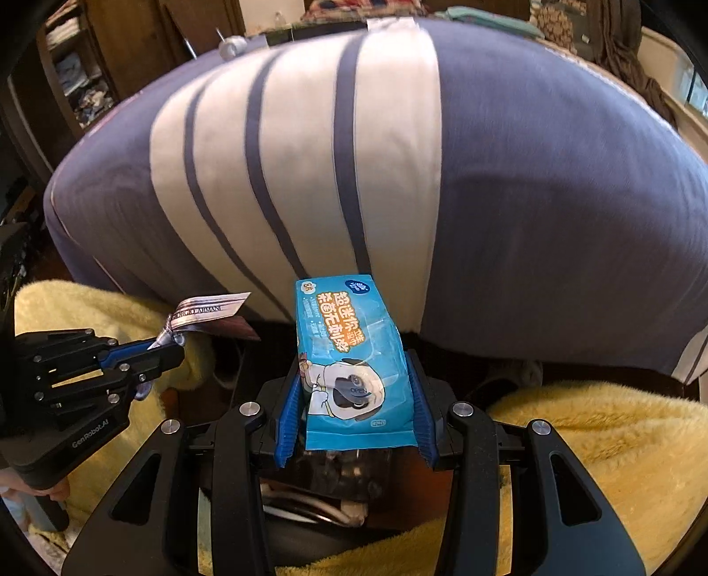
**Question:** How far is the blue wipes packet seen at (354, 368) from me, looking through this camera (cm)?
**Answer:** 10.1

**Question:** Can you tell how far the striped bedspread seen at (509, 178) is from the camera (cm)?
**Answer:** 10.6

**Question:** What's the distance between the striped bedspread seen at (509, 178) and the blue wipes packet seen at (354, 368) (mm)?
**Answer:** 111

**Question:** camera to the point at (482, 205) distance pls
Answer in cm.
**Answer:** 12.0

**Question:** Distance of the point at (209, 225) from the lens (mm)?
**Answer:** 177

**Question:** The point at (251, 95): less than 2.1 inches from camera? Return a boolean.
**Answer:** false

